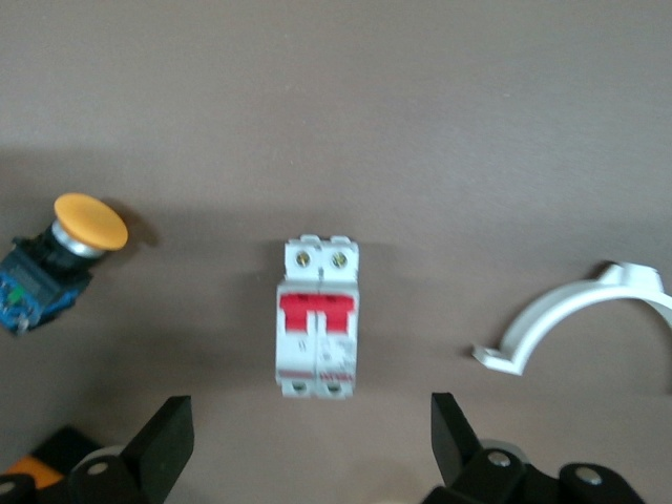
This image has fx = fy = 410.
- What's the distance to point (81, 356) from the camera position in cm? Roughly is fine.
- 25 centimeters.
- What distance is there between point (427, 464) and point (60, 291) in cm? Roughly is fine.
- 24 centimeters.
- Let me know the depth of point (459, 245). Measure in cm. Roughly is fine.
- 24 centimeters.
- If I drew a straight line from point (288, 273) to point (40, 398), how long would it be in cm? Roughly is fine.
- 19 centimeters.
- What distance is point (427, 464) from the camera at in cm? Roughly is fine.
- 26 centimeters.
